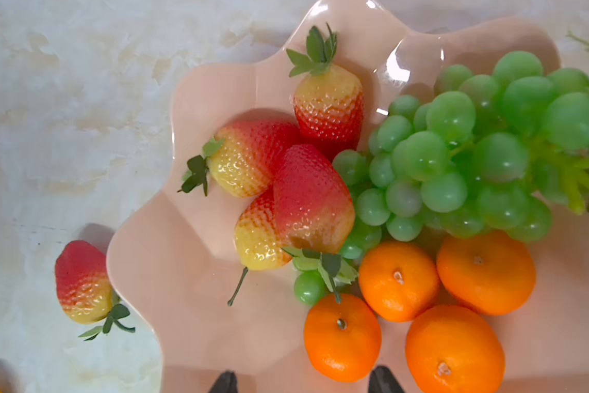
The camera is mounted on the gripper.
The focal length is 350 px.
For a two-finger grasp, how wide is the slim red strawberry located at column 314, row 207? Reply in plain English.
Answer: To grasp the slim red strawberry located at column 314, row 207, the gripper must open about 4.0 cm.
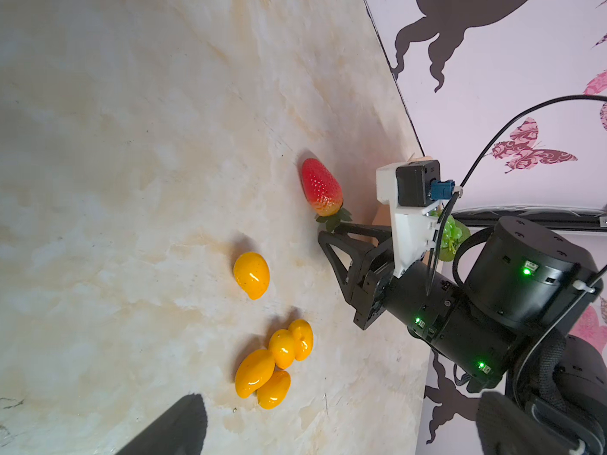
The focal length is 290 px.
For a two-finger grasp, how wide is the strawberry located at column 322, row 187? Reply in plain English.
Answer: To grasp the strawberry located at column 322, row 187, the gripper must open about 3.8 cm.
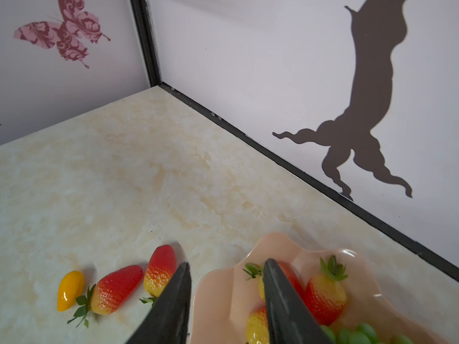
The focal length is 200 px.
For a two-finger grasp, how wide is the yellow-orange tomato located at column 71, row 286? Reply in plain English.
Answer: To grasp the yellow-orange tomato located at column 71, row 286, the gripper must open about 2.7 cm.
